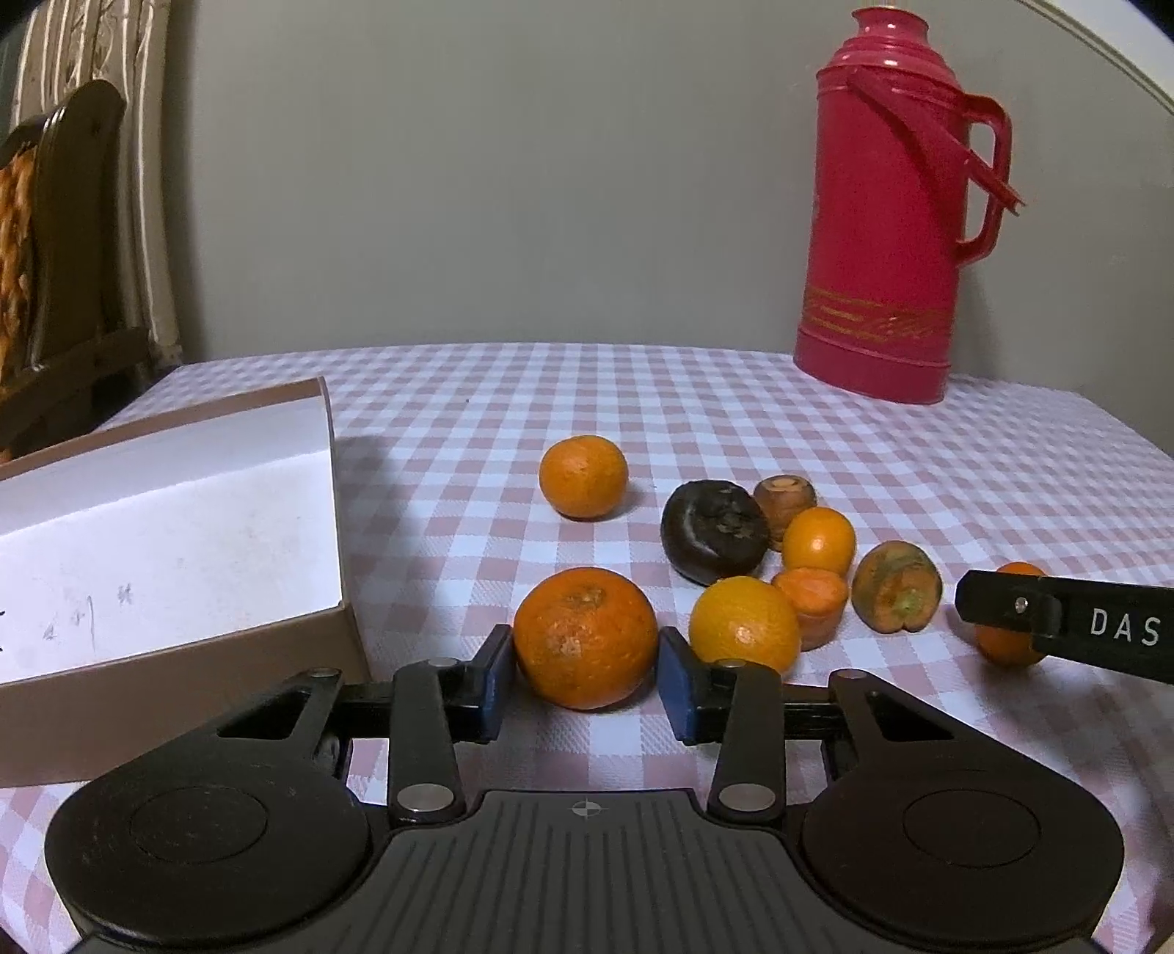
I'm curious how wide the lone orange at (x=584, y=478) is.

Approximately 3.9cm

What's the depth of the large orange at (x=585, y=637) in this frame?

Approximately 13.1cm

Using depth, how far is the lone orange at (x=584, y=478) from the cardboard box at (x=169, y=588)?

Approximately 19.0cm

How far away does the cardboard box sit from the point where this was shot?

Approximately 18.4cm

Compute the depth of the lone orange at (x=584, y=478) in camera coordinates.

Approximately 23.0cm

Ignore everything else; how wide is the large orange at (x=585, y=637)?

Approximately 3.7cm

